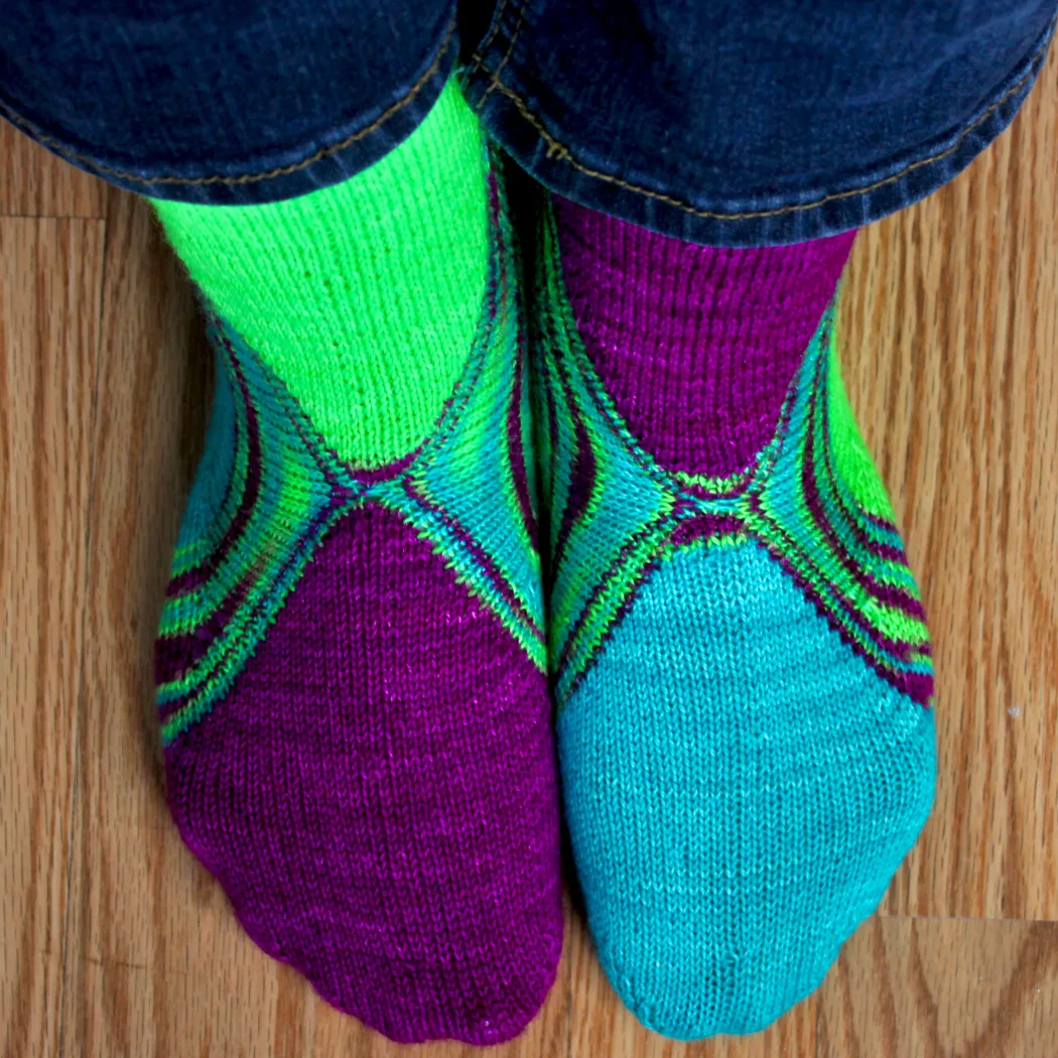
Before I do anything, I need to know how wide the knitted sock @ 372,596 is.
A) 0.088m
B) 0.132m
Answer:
A
